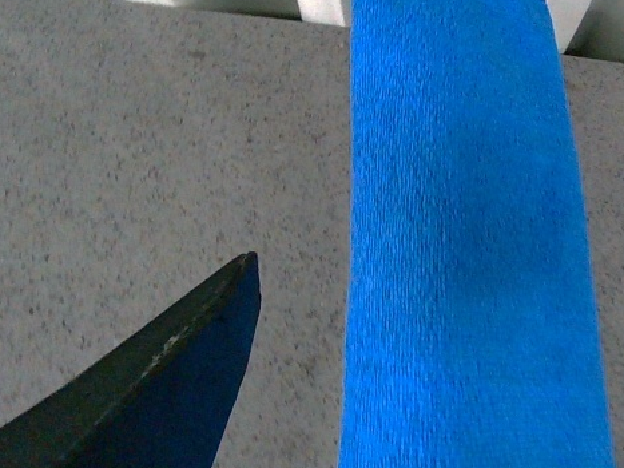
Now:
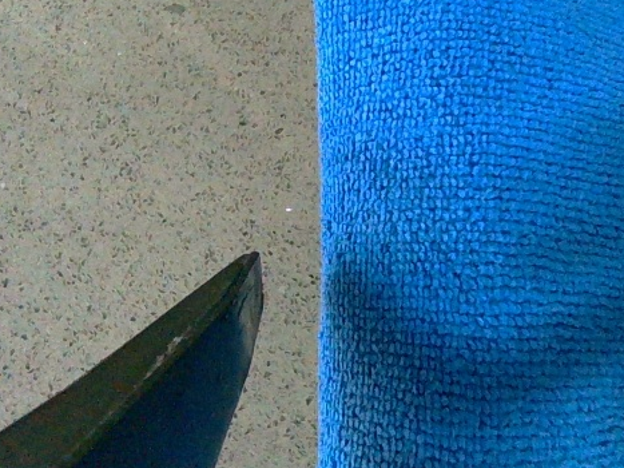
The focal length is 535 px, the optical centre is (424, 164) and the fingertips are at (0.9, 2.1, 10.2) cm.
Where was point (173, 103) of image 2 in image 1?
[194, 123]
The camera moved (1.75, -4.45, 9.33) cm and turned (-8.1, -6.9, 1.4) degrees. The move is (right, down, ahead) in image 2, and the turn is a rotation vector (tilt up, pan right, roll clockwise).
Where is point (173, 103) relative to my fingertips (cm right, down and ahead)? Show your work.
In image 1: (194, 123)
Lens distortion: small
Corrected for the turn = (194, 123) rotated by (8.1, 6.9, -1.4) degrees = (261, 54)
Parallax in x = 261 - 173 = 88 px
Pixels from centre = 261 - 424 = -163 px
Depth = (focal length * move right - pixels from centre * move ahead) / parallax = (535 * 1.75 - (-163) * 9.33) / 88 = (936.25 - (-1520.79)) / 88 = 2457.04 / 88 = 27.9 cm
Right of the camera = (x - centre x) * depth / focal length = (173 - 424) * 27.9 / 535 = -13.1 cm
Down from the camera = (y - centre y) * depth / focal length = (103 - 164) * 27.9 / 535 = -3.2 cm
Offset = (right, down, depth) - fingertips = (-13.1, -3.2, 27.9) - (0.9, 2.1, 10.2) = (-14.0, -5.3, 17.7) cm
Would the fingertips close on that exact spot? no
